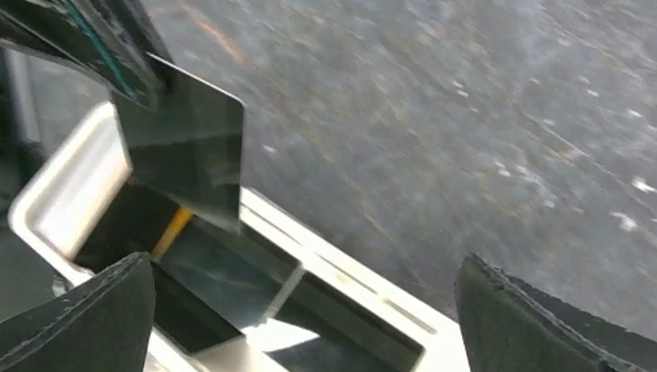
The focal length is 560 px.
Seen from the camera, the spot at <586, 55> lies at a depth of 14.2 inches.
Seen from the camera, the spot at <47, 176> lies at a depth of 13.1 inches.
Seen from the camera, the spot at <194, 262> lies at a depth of 13.9 inches.
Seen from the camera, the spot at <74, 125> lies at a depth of 16.6 inches.
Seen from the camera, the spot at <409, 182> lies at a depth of 13.8 inches.
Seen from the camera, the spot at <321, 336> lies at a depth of 12.6 inches.
